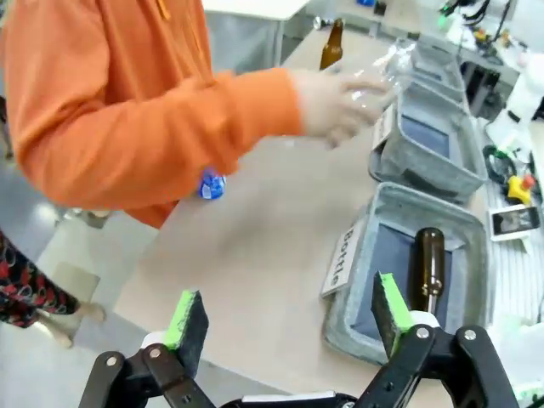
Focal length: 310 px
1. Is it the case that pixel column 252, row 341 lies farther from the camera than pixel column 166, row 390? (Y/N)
Y
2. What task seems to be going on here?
Sorting items into bins
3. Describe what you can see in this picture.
A person in an orange hoodie reaches across a pale table, holding something clear. Grey bins stand in a row along the table, and the nearest one has a brown bottle in it. The black gripper with bright green tips is at the bottom of the view, and another person's patterned clothing shows at the left edge.
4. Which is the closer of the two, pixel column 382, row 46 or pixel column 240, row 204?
pixel column 240, row 204
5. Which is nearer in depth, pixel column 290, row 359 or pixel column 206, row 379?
pixel column 290, row 359
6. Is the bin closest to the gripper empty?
No, there is a brown bottle in it.
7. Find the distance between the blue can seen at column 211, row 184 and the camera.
514 millimeters
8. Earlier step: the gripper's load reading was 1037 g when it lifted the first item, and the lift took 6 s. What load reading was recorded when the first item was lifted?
1037 g
